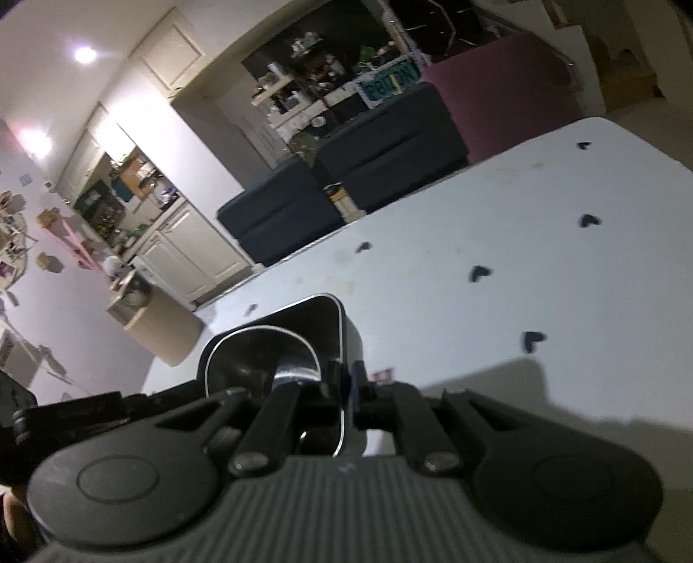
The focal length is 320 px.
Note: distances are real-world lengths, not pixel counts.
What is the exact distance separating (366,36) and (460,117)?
92.4cm

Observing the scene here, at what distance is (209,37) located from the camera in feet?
4.184

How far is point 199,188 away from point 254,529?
2369 millimetres

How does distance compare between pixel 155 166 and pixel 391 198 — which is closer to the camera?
pixel 391 198

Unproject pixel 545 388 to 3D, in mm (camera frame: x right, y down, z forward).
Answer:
(163, 78, 224)

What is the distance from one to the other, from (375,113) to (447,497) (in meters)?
0.864

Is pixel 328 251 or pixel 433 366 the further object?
pixel 328 251

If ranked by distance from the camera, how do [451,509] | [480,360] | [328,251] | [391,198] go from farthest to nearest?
[391,198]
[328,251]
[480,360]
[451,509]

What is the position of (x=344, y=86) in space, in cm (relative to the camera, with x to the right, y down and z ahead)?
(-3.5, -123.8, 161.0)

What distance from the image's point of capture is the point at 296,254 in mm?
636

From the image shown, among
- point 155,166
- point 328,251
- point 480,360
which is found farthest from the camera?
point 155,166

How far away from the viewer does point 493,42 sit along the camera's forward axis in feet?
3.765

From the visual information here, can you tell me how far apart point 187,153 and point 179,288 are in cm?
139.9

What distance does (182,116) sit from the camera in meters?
1.658

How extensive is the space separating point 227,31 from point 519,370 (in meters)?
2.059

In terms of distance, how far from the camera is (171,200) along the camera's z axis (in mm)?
2153

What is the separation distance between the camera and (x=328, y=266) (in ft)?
1.757

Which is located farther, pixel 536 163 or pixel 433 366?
pixel 536 163

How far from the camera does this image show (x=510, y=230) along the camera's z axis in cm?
35.6

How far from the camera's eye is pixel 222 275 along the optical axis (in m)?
2.624

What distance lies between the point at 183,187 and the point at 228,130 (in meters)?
0.532

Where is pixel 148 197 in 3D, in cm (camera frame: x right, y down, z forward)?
(-180.6, -87.2, 236.0)

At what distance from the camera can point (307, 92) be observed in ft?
5.539
